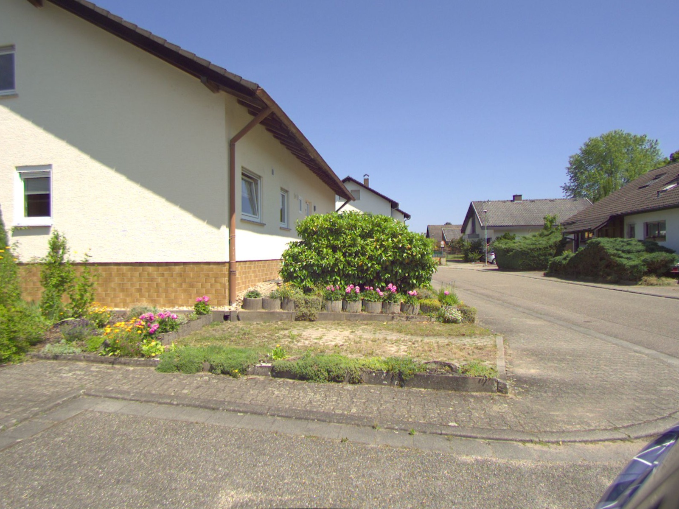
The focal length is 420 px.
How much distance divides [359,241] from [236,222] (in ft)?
8.60

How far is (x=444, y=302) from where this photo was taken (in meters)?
8.82

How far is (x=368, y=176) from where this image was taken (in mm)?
50057

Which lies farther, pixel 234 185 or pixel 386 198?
pixel 386 198

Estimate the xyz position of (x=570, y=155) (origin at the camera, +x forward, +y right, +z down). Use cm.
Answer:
(7168, 3753, -1563)

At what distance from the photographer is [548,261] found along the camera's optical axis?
29312 millimetres

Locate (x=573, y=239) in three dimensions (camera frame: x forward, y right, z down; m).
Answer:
(34.92, 18.42, -1.17)

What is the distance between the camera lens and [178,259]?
8.33 m

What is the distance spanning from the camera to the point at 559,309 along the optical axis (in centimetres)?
1134

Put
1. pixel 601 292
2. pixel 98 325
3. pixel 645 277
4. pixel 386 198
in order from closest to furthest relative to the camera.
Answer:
1. pixel 98 325
2. pixel 601 292
3. pixel 645 277
4. pixel 386 198

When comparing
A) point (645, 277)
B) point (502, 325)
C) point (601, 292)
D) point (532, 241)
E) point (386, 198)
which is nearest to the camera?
point (502, 325)

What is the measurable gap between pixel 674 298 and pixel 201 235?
13.8 m

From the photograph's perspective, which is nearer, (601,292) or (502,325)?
(502,325)

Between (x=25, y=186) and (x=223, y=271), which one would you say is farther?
(x=25, y=186)

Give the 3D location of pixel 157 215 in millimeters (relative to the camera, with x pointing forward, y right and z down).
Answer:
(8393, -3755, -771)

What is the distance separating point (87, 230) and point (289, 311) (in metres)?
4.75

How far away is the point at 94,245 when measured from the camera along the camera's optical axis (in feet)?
28.2

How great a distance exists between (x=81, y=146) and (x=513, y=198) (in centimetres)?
5059

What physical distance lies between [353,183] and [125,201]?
3960 centimetres

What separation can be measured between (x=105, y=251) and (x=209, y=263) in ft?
7.76

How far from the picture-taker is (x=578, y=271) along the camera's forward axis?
22852 mm

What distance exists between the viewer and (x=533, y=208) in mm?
48952

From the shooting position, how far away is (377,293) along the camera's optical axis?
8.50 m
